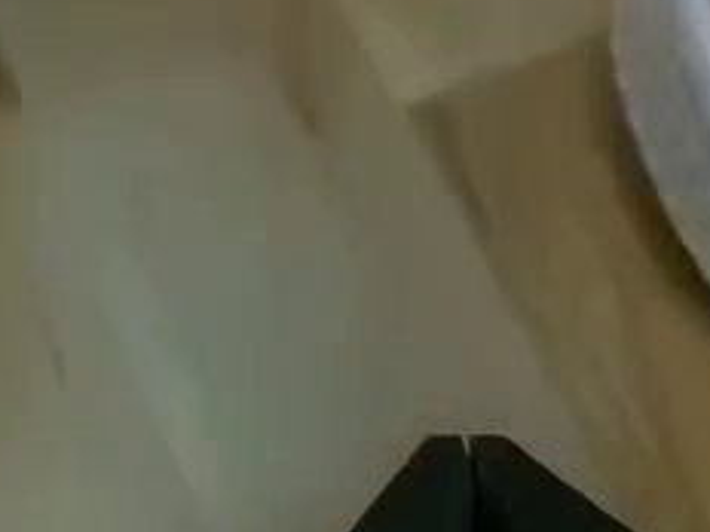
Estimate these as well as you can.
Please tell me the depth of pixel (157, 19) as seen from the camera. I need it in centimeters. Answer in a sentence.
The z-distance from the camera to pixel (157, 19) is 13.0 centimetres.

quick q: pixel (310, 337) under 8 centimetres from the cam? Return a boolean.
false

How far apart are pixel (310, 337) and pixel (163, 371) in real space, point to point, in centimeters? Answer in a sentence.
Pixel (310, 337) and pixel (163, 371) are 1.7 centimetres apart.

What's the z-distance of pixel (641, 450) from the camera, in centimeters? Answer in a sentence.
Measured from the camera, pixel (641, 450) is 11.6 centimetres away.

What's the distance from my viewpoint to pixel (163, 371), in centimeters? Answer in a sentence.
The range from the camera to pixel (163, 371) is 11.4 centimetres.

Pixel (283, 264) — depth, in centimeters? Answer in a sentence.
Relative to the camera, pixel (283, 264) sits at a depth of 12.0 centimetres.

